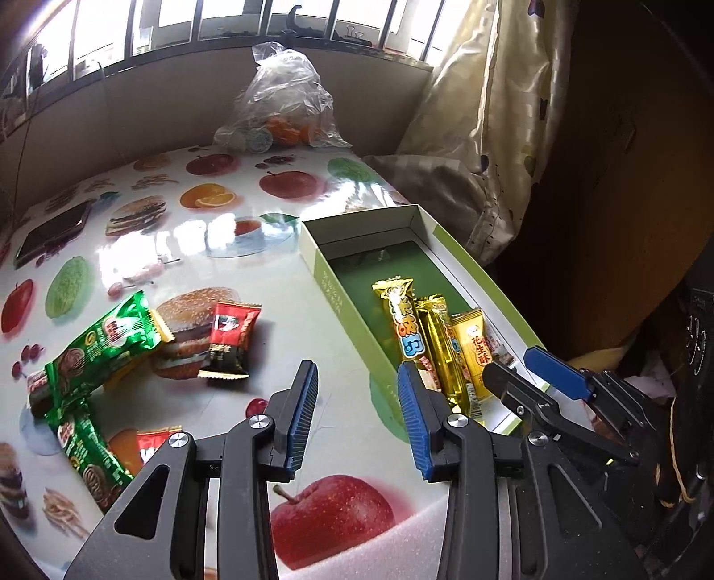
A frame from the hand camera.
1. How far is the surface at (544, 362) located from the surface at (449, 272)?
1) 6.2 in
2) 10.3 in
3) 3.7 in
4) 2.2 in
1)
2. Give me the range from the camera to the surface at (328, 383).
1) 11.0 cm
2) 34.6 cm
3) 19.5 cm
3)
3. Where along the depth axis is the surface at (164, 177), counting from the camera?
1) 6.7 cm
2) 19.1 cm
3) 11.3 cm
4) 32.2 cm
4)
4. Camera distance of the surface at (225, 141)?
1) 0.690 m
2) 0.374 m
2)
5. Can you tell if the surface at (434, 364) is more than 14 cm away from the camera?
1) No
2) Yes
2)
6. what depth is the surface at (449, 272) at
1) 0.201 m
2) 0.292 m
2)
